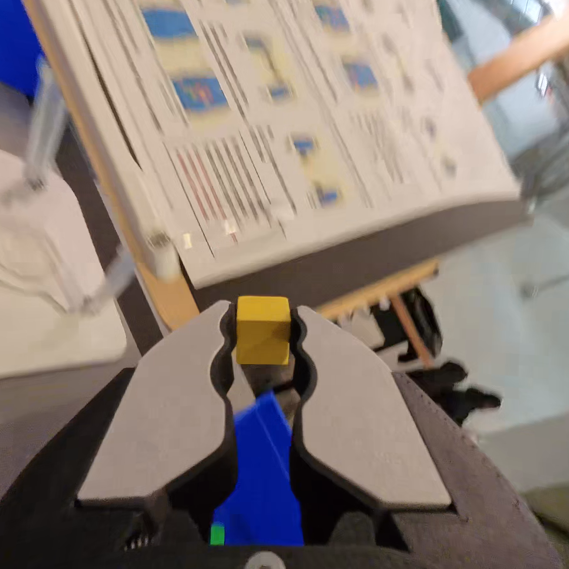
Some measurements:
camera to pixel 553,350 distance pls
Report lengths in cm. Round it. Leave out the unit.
388
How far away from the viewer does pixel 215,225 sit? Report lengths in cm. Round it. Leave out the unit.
23
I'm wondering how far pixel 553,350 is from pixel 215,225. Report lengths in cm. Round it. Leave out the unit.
474
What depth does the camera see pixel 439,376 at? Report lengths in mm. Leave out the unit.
3794
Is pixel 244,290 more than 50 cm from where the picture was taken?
No
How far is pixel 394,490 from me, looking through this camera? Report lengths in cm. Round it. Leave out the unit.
6
